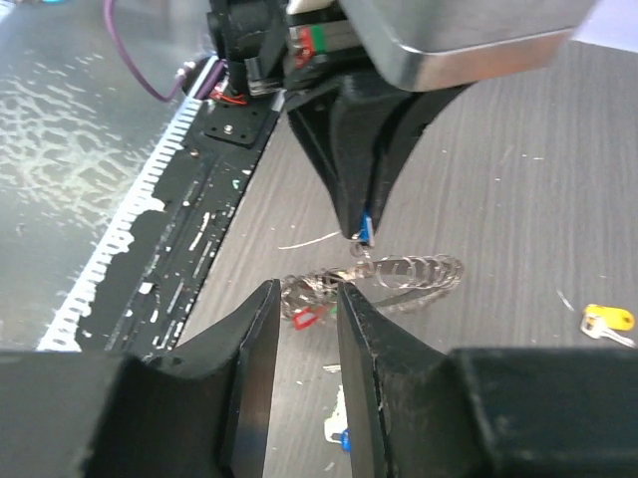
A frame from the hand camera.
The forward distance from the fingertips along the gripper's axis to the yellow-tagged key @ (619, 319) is 0.12 meters.
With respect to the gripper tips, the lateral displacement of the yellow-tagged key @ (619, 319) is 0.32 meters right.
